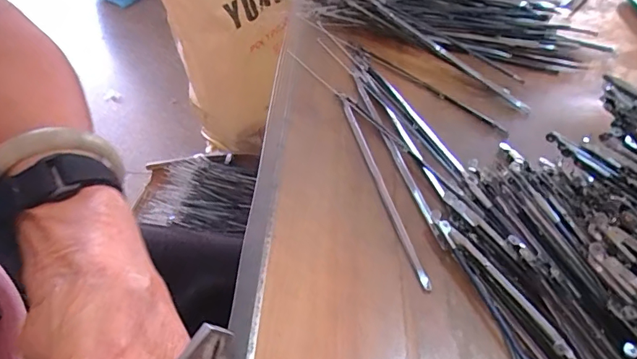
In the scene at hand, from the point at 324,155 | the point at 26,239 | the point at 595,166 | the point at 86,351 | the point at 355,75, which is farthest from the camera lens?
the point at 355,75

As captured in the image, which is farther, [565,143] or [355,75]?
[355,75]

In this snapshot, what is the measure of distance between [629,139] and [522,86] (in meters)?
0.142

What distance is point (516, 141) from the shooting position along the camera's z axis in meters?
0.356

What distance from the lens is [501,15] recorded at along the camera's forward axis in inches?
17.08

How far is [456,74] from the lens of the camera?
0.404 meters

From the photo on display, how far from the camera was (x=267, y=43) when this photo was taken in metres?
0.936

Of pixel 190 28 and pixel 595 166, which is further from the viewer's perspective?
pixel 190 28

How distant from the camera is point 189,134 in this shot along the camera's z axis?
1.375 meters

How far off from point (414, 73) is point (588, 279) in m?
0.228

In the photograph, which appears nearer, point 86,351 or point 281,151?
point 86,351

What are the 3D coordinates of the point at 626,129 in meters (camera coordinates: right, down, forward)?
(0.179, -0.029, 0.272)

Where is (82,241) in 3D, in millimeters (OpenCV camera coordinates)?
(-101, 26, 201)

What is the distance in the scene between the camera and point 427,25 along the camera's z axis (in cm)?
42.8

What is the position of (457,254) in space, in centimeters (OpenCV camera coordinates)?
(8.3, 4.5, 28.0)

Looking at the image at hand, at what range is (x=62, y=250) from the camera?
0.661 feet

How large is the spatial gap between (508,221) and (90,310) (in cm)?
23.1

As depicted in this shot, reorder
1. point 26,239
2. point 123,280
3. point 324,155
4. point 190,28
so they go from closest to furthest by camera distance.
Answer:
point 123,280 → point 26,239 → point 324,155 → point 190,28

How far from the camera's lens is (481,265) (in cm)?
27.4

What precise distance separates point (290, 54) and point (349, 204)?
0.182 meters

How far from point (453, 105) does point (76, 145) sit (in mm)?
278

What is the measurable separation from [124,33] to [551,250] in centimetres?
180.1

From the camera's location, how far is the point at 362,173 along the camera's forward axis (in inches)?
13.31
